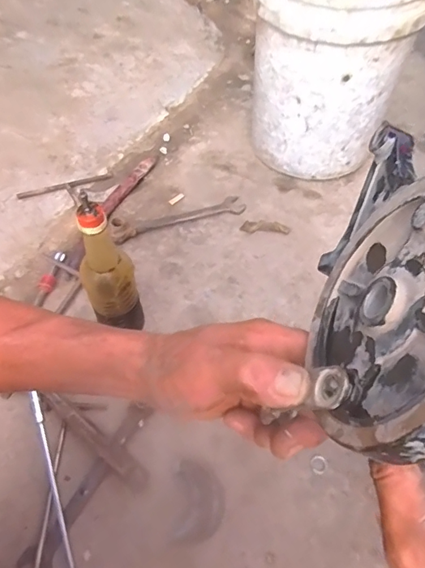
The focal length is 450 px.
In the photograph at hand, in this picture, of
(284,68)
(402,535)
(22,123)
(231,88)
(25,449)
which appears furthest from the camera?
(231,88)

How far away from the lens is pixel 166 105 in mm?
1080

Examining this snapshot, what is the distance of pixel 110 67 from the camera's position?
1056 millimetres

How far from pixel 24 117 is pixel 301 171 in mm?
600

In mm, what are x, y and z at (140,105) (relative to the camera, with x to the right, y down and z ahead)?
(-172, -420, 1047)

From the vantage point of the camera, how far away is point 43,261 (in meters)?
0.812

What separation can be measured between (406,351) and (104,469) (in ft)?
1.819

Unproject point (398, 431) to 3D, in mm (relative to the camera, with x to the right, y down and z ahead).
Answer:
(67, 53, 165)

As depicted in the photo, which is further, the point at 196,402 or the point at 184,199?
the point at 184,199

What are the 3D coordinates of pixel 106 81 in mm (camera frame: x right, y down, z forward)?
(-250, -473, 1035)

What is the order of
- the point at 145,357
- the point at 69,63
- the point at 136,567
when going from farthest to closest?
the point at 69,63 > the point at 136,567 > the point at 145,357

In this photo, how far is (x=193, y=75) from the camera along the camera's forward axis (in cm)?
114.9

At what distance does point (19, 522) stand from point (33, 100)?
2.695ft

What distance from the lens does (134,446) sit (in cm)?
64.4

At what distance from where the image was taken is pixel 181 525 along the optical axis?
23.80 inches

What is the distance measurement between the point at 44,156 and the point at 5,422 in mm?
525

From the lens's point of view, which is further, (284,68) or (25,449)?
(284,68)

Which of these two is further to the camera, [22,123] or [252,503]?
[22,123]

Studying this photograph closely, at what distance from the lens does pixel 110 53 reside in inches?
42.58

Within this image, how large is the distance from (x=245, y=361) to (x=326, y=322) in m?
0.055

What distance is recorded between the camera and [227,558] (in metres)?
0.587

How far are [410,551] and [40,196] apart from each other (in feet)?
2.825

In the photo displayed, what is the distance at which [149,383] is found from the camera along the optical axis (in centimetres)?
26.9
